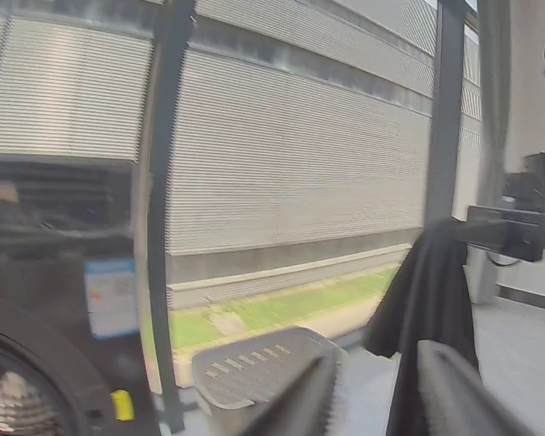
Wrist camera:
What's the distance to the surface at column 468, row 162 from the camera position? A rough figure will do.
Maybe 67 in.

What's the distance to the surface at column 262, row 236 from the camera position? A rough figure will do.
Maybe 46 in.

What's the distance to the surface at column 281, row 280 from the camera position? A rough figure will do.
Maybe 49 in.

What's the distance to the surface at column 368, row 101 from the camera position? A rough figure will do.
Maybe 52 in.

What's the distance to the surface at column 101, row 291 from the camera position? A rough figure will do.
Maybe 17 in.

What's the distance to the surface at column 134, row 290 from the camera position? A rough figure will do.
Maybe 18 in.

